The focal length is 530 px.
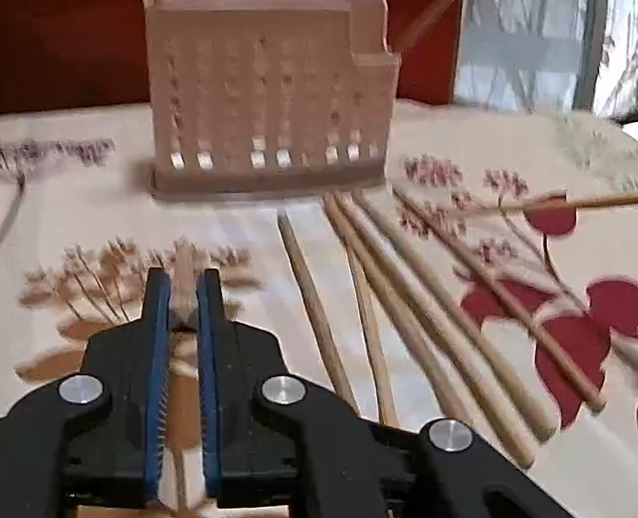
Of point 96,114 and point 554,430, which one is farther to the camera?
point 96,114

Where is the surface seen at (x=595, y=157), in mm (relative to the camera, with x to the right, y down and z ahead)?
(313, -93, 529)

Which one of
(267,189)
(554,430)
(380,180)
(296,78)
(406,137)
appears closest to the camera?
(554,430)

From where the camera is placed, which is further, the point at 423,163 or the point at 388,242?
the point at 423,163

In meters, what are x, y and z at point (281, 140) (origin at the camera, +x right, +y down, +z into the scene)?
(-0.026, -0.084, 0.373)

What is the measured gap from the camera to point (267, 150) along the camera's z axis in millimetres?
372

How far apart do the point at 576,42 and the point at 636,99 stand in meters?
0.385

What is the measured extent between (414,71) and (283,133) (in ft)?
1.490

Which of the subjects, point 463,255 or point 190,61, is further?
point 463,255

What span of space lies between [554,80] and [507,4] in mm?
297

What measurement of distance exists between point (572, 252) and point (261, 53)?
0.266m

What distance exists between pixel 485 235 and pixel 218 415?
333 mm

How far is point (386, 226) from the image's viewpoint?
372 mm

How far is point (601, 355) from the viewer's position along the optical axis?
27.8 centimetres

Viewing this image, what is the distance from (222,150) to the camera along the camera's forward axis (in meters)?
0.364

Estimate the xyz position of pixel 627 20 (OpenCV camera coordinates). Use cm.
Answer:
(109.8, -70.5, 146.2)

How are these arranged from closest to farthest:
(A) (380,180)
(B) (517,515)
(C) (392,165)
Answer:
(B) (517,515)
(A) (380,180)
(C) (392,165)

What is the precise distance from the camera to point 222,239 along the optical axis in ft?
1.136

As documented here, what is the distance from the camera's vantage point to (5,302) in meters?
0.263

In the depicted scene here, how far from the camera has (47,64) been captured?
65.9cm

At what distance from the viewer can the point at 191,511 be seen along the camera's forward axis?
7.38 inches

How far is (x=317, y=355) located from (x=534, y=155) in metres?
0.362

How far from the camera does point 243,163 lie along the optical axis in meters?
0.374
